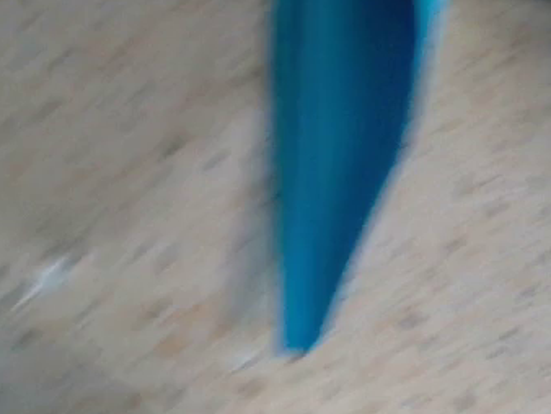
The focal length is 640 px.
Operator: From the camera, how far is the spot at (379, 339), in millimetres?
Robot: roughly 126 millimetres
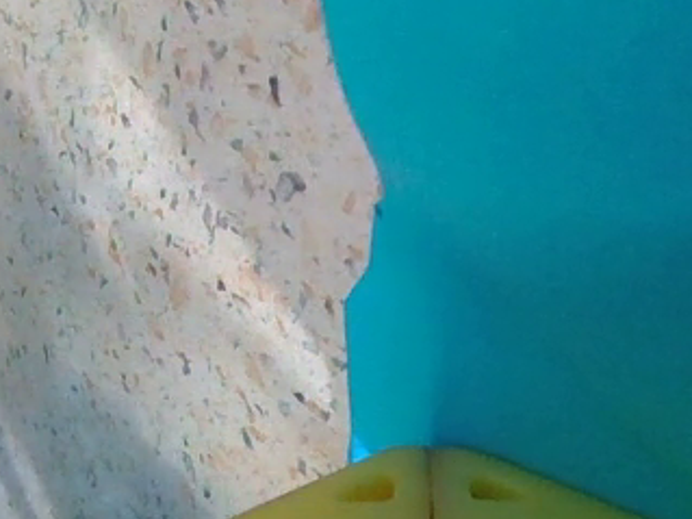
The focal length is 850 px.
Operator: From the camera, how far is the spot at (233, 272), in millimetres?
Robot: roughly 122 millimetres
